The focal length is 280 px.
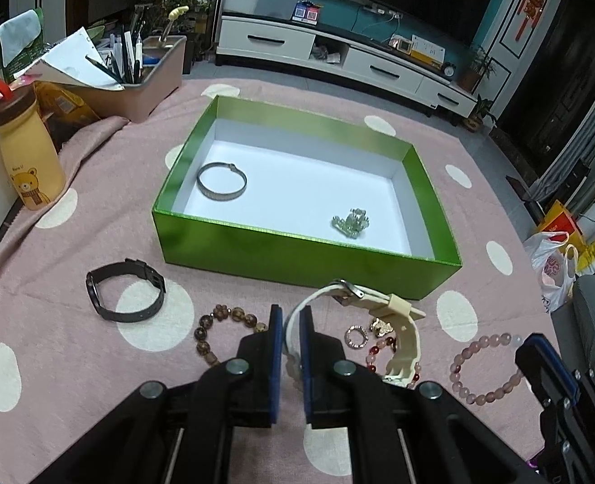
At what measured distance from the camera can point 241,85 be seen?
0.47m

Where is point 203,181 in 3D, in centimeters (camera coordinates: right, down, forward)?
(-11.0, -7.1, 30.7)

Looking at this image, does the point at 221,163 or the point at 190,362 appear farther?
the point at 221,163

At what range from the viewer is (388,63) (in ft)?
5.10

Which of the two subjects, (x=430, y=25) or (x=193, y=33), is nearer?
(x=193, y=33)

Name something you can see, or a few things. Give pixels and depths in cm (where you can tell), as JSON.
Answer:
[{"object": "cream watch", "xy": [384, 312], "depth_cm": 13.3}, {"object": "pink dotted cloth", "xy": [62, 362]}, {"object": "green box", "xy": [302, 252], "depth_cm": 21.6}, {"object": "red bead bracelet", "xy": [379, 354]}, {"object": "pink pen holder", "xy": [139, 86], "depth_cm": 30.6}, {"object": "black band", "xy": [126, 295]}]

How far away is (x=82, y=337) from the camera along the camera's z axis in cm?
17.5

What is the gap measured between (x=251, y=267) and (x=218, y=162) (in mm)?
160

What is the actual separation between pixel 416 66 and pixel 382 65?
0.872 ft

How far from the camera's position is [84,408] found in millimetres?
142

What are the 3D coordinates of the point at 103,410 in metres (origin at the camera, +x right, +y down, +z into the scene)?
(-0.151, 0.133, 0.148)

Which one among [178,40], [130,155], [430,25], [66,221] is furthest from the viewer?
[430,25]

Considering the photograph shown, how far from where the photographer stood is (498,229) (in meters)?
0.43

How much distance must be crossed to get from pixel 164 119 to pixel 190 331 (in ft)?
1.08

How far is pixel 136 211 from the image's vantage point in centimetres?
26.3

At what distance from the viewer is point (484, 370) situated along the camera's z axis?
25.4 cm

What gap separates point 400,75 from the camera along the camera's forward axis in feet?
5.36

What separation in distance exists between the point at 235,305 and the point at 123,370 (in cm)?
11.6
